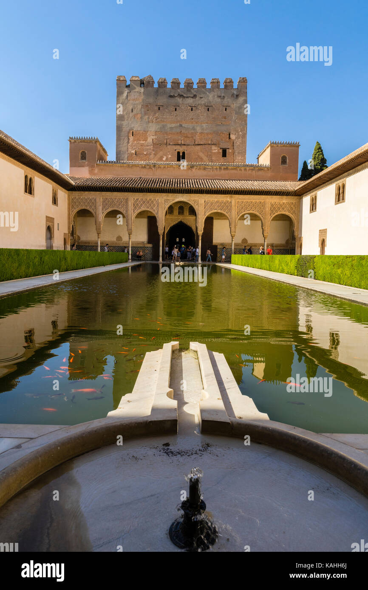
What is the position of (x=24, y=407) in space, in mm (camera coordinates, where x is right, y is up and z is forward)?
(-1096, -773, 2701)

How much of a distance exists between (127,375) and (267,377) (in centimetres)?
122

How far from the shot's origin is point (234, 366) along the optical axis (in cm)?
372

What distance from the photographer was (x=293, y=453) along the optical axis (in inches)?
80.3

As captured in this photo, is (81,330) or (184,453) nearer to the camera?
(184,453)

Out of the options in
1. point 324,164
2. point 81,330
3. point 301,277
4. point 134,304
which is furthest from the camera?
point 324,164

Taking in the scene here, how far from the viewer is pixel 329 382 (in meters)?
3.35

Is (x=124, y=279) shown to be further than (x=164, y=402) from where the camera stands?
Yes

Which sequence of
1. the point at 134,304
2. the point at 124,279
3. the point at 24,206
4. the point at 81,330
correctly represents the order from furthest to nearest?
the point at 24,206, the point at 124,279, the point at 134,304, the point at 81,330

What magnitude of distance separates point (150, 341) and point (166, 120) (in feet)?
123

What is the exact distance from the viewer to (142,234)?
3078cm

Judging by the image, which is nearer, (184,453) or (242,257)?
(184,453)

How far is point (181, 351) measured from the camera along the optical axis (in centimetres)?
416

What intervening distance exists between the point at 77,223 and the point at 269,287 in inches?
856

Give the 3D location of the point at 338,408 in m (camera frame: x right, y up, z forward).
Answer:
(1.09, -0.80, 2.79)

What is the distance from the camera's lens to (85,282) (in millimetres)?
12117

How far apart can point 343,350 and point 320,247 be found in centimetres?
1998

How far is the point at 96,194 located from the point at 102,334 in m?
24.2

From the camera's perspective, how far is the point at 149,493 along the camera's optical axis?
1740 millimetres

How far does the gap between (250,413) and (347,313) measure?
512 centimetres

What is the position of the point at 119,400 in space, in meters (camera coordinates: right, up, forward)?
(-0.47, -0.76, 2.86)

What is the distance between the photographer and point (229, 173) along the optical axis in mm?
32031

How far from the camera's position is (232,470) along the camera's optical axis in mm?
1916
